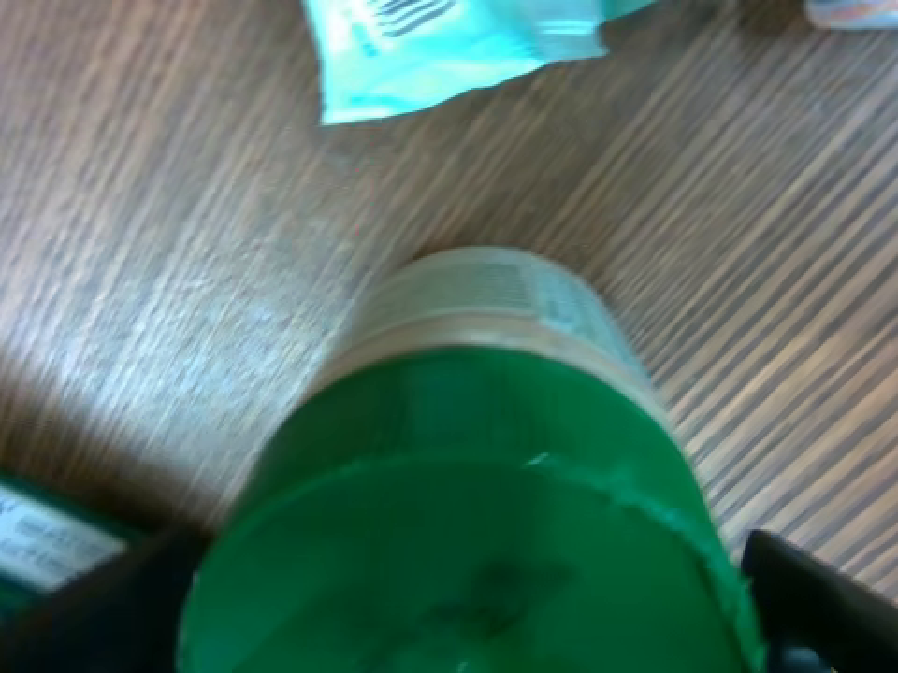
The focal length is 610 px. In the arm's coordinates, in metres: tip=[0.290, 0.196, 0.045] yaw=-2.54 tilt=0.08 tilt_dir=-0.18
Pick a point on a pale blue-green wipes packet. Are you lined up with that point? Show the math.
Pale blue-green wipes packet: pixel (410, 53)
Where the gripper would land: (479, 394)
Error right in the image ≈ -0.012 m
Error up in the image ≈ 0.074 m
Image right, in the arm's axes = (cos(yaw), sin(yaw)) = (cos(-2.54), sin(-2.54)) = (-0.824, -0.566)
Image up, in the arm's axes = (-sin(yaw), cos(yaw)) = (0.566, -0.824)
Move = error right · image right + error up · image up = -0.012 · (-0.824, -0.566) + 0.074 · (0.566, -0.824) = (0.052, -0.054) m
New position = tip + move = (0.290, 0.196) + (0.052, -0.054) = (0.342, 0.142) m
Distance to move = √(0.052² + (-0.054)²) = 0.075 m
Lined up (within 0.02 m)? 0.075 ≥ 0.02, so no
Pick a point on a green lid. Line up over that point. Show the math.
Green lid: pixel (468, 533)
Where the gripper would land: (479, 394)
Error right in the image ≈ 0.002 m
Error up in the image ≈ 0.028 m (measured parallel to the ground, though from here the point appears below the landing spot)
Image right, in the arm's axes = (cos(yaw), sin(yaw)) = (cos(-2.54), sin(-2.54)) = (-0.824, -0.566)
Image up, in the arm's axes = (-sin(yaw), cos(yaw)) = (0.566, -0.824)
Move = error right · image right + error up · image up = 0.002 · (-0.824, -0.566) + 0.028 · (0.566, -0.824) = (0.014, -0.024) m
New position = tip + move = (0.290, 0.196) + (0.014, -0.024) = (0.304, 0.172) m
Distance to move = √(0.014² + (-0.024)²) = 0.028 m
Lined up already (within 0.02 m)? 0.028 ≥ 0.02, so no
